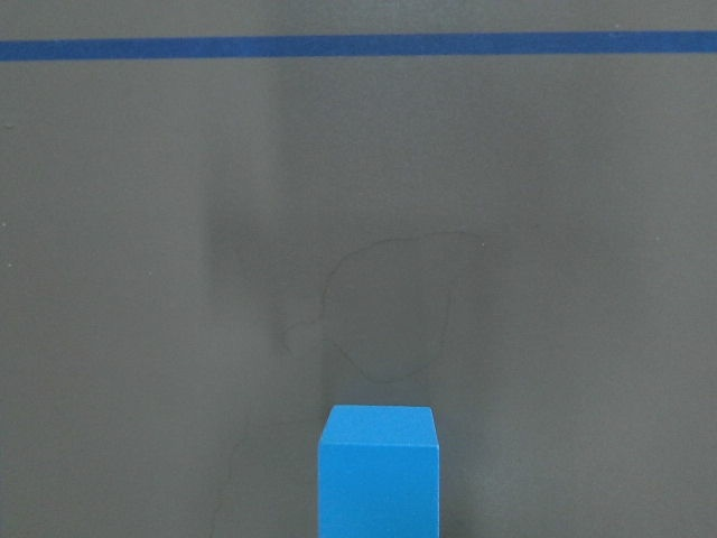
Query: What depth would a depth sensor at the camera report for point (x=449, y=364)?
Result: The depth of point (x=449, y=364) is 25.3 cm.
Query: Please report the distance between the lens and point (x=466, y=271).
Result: The image puts point (x=466, y=271) at a depth of 25.0 cm.
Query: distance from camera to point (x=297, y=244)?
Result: Measured from the camera, point (x=297, y=244) is 25.5 cm away.
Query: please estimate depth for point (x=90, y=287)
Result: Judging by eye, point (x=90, y=287) is 26.4 cm from the camera.
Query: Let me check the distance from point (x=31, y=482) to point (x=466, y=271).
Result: The segment joining point (x=31, y=482) and point (x=466, y=271) has a length of 25.1 cm.
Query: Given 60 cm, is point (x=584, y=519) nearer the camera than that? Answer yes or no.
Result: yes
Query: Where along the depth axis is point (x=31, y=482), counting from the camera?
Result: The depth of point (x=31, y=482) is 27.1 cm.
